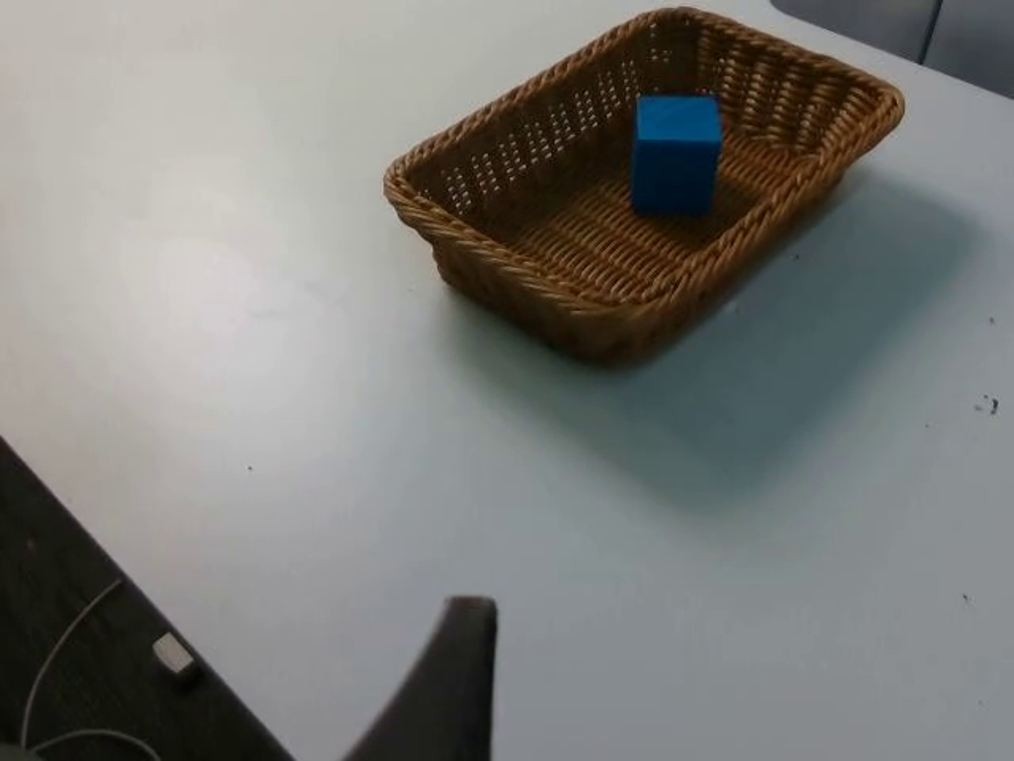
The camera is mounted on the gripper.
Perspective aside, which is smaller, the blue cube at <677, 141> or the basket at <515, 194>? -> blue cube
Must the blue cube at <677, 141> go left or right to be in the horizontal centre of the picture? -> left
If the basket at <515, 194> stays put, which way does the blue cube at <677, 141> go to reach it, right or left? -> left
